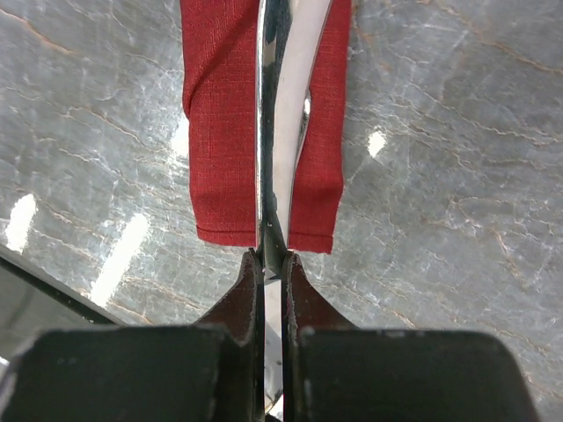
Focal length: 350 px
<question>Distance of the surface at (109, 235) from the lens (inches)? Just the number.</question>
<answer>10.5</answer>
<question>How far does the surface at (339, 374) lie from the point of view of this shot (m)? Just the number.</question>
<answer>0.032</answer>
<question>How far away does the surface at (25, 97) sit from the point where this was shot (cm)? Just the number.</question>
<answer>23.1</answer>
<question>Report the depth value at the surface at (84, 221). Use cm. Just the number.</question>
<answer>26.6</answer>
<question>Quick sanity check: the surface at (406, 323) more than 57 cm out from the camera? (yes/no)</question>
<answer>no</answer>
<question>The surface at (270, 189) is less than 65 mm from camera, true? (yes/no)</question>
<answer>no</answer>
